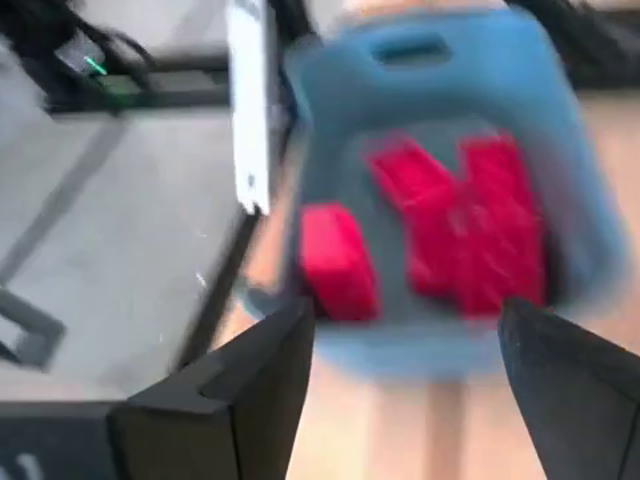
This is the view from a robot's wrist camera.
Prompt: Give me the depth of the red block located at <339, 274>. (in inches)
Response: 6.9 in.

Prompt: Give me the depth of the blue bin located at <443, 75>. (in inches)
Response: 10.8 in.

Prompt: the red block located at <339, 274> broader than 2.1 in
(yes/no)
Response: No.

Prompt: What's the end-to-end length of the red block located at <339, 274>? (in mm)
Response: 55 mm.

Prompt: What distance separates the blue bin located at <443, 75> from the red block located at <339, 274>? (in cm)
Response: 16.6 cm.

